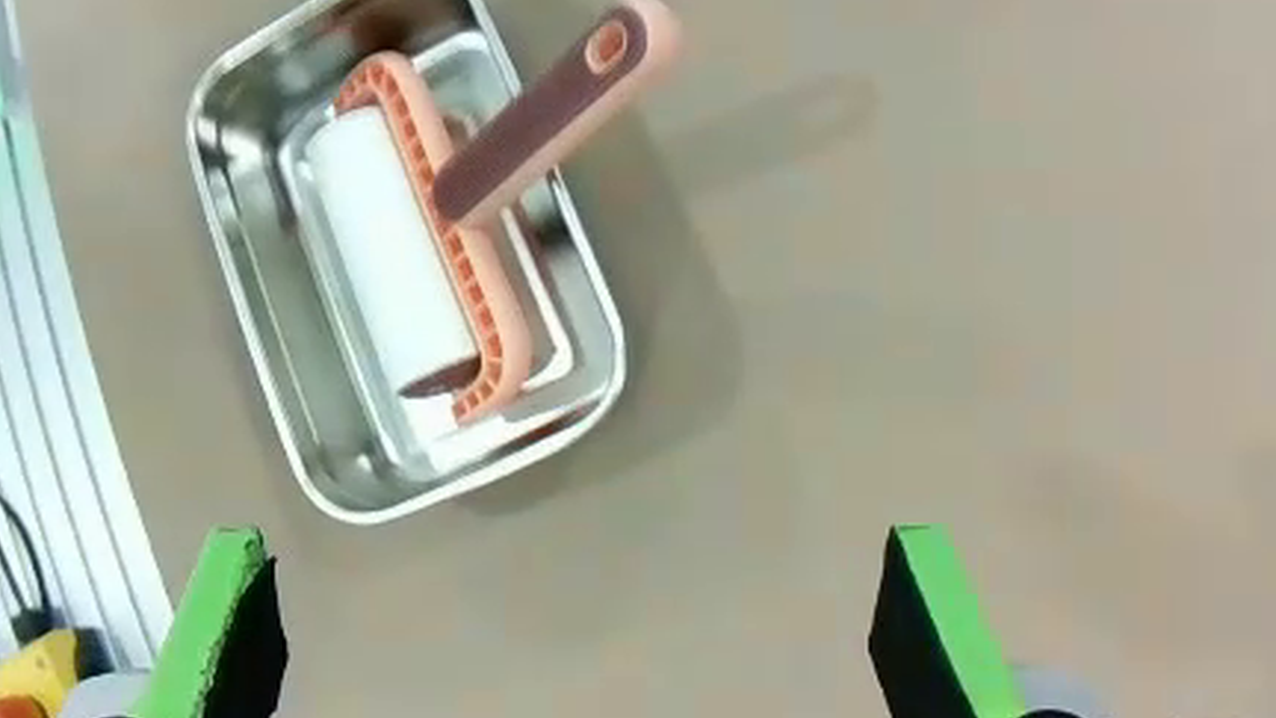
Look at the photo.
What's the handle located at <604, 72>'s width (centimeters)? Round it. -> 2
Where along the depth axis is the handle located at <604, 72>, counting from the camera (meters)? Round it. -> 0.30
